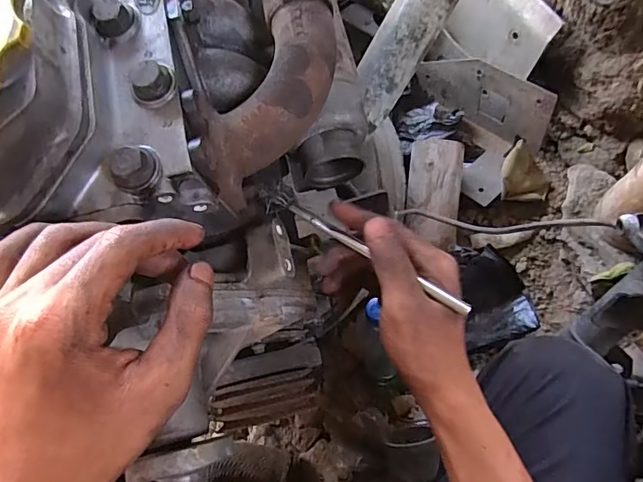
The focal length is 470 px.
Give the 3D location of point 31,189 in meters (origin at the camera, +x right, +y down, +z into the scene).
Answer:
(-0.154, -0.027, 0.252)

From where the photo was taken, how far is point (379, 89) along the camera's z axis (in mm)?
664

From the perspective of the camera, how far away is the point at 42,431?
0.176 metres

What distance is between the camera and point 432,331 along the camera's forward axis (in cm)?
28.7

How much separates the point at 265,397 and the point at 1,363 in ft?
1.307

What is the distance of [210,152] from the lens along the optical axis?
29.8 centimetres

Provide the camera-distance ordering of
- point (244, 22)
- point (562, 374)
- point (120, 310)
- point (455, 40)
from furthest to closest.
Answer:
point (455, 40) > point (562, 374) > point (244, 22) > point (120, 310)

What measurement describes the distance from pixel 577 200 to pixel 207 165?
2.080ft

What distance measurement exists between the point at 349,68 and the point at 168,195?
204 mm

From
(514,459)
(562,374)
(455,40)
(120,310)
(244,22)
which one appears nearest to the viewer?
(120,310)

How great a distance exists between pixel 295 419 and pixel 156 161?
22.48 inches

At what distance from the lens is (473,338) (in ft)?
2.338

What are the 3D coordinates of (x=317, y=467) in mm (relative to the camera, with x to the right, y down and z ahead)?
(-6, 329, 690)

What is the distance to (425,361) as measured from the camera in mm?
292

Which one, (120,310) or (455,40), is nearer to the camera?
(120,310)

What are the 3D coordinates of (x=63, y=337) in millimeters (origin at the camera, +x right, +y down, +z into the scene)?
(-94, 35, 173)

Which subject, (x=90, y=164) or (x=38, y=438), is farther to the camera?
(x=90, y=164)

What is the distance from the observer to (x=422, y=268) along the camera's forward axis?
0.306 meters

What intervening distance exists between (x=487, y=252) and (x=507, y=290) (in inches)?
2.63

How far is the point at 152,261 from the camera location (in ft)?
0.744

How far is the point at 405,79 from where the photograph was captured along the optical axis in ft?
2.180

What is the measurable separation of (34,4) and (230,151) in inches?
5.07

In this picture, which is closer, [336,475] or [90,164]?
[90,164]
